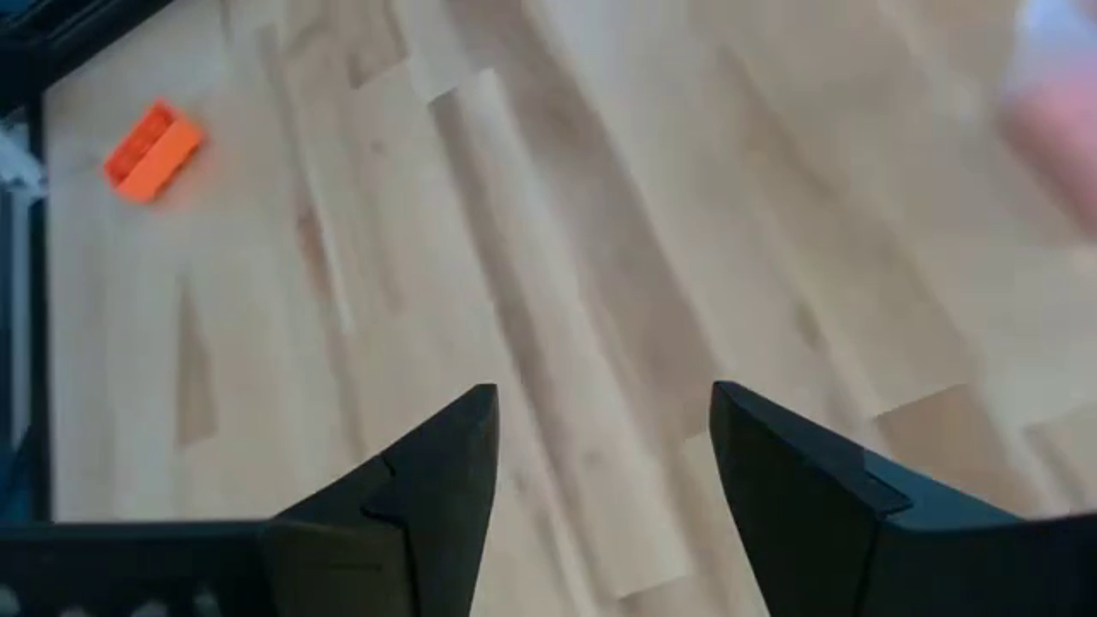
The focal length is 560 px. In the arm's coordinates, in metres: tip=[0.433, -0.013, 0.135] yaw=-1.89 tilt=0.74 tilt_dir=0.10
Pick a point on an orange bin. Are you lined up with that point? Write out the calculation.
Orange bin: at (161, 143)
Spot straight below the gripper: (697, 447)
Error right in the image ≈ -0.324 m
Error up in the image ≈ 0.196 m
Image right, in the arm's axes = (cos(yaw), sin(yaw)) = (cos(-1.89), sin(-1.89)) = (-0.314, -0.949)
Image up, in the arm's axes = (-sin(yaw), cos(yaw)) = (0.949, -0.314)
Move = error right * image right + error up * image up = -0.324 * (-0.314, -0.949) + 0.196 * (0.949, -0.314) = (0.288, 0.246) m
New position = tip + move = (0.433, -0.013) + (0.288, 0.246) = (0.721, 0.233) m
Length of the move = sqrt(0.288^2 + 0.246^2) = 0.379 m
Lined up (within 0.02 m)? 0.379 >= 0.02, so no
